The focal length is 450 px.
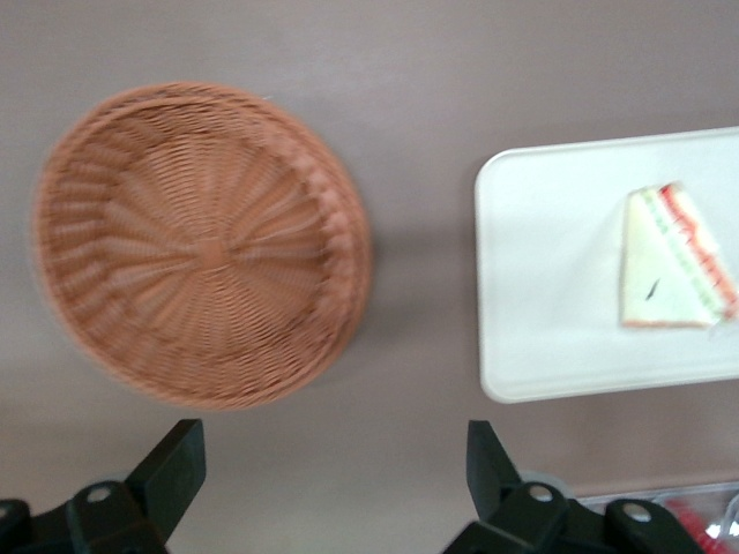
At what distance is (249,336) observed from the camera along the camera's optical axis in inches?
17.94

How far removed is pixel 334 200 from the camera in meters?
0.390

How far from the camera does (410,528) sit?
54.6 cm

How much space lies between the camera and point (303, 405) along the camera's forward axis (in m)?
0.495

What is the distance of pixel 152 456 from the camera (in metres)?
0.122

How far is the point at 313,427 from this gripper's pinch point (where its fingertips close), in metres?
0.361

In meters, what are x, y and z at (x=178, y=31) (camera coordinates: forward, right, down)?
(0.391, -0.171, -0.221)

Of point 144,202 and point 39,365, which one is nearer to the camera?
point 144,202

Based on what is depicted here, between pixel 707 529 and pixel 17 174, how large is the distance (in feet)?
2.812

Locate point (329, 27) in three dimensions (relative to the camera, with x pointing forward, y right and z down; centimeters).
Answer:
(39.4, -3.8, -22.7)

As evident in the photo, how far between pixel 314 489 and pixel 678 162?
20.65 inches

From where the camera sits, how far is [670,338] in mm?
488

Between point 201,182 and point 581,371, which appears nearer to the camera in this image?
point 201,182

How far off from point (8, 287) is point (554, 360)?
0.573m

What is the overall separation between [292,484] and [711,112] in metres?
0.585

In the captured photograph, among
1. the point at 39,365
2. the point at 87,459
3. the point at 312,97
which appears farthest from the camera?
the point at 87,459

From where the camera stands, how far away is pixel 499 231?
44.8 centimetres

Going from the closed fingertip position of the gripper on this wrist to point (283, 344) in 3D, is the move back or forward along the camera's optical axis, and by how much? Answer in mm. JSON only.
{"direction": "forward", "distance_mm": 289}

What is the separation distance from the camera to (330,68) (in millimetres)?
403

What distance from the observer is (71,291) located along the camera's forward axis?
1.331 ft

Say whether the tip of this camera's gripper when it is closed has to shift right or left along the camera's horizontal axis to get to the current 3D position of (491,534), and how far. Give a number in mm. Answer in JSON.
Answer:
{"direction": "right", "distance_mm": 35}

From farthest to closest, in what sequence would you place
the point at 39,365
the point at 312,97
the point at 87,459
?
the point at 87,459 > the point at 39,365 > the point at 312,97

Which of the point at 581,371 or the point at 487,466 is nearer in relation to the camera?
the point at 487,466

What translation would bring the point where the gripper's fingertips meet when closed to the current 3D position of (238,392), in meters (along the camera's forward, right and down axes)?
(0.271, -0.118, 0.055)

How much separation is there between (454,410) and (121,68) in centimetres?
47.3

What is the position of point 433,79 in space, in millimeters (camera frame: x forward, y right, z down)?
(409, 56, -187)

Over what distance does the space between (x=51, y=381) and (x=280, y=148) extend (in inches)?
14.01
